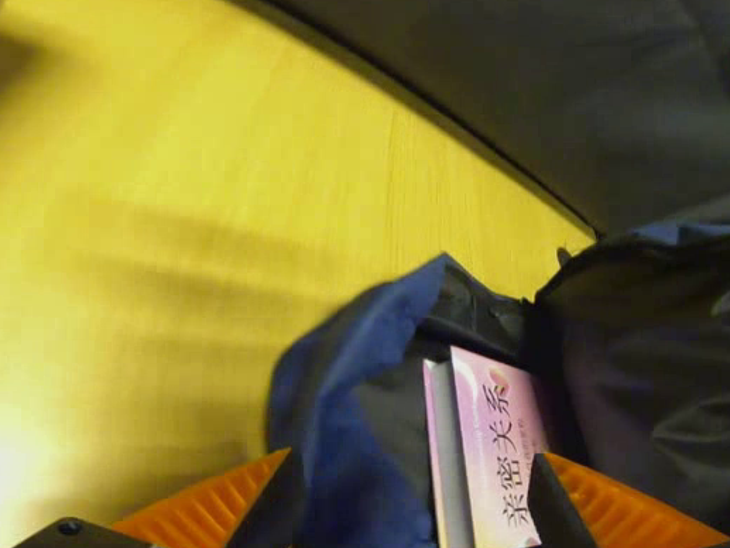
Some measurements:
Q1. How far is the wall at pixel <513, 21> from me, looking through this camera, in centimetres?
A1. 33.2 centimetres

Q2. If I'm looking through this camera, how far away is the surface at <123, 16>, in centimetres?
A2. 29.5 centimetres

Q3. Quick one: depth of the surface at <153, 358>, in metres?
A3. 0.234 metres

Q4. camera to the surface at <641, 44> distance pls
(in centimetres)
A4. 31.8 centimetres

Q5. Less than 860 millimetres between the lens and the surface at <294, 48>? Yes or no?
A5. yes

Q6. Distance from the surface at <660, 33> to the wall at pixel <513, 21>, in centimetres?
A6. 14.6 centimetres

